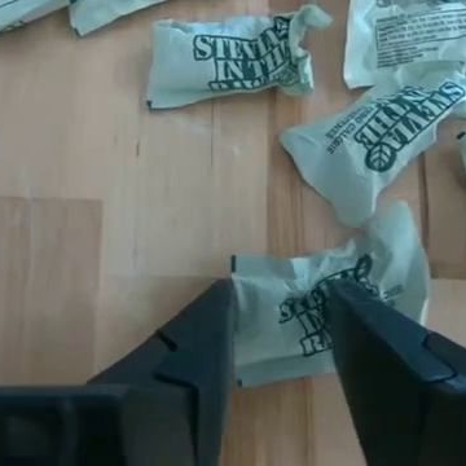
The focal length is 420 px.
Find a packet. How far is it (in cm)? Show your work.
Position in the image: (236, 56)
Opposite edges: (152, 65), (304, 50)
Apparent span = √((304 − 152)² + (65 − 50)²) = 153 px
Actual span ≈ 3.8 cm
Distance from the camera = focal length × actual span ÷ apparent span = 420 × 3.8 ÷ 153 = 10.4 cm
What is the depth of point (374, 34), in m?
0.110
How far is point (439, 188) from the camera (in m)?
0.108
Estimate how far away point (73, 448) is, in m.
0.036
